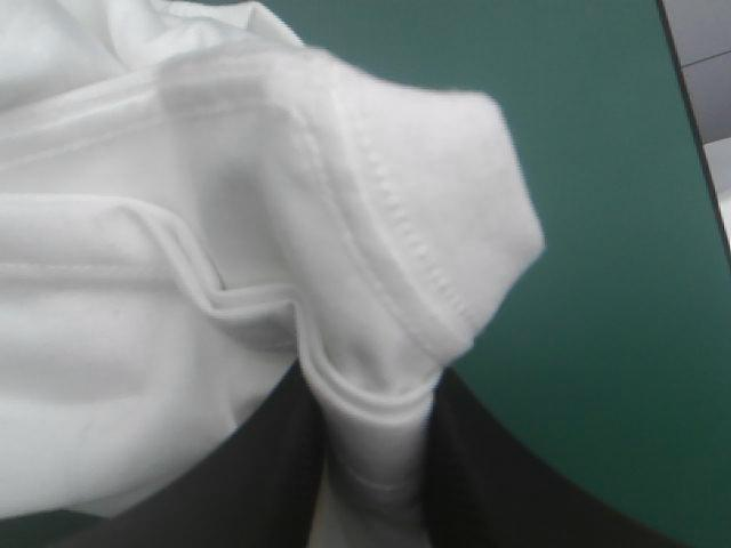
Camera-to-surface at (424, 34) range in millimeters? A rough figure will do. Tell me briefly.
Estimated at 193 mm.
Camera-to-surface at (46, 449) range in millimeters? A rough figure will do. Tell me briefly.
Estimated at 125 mm.
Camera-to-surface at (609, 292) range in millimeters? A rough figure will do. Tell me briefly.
Estimated at 201 mm.
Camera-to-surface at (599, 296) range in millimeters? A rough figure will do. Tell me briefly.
Estimated at 201 mm.
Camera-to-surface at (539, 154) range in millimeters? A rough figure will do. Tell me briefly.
Estimated at 197 mm.
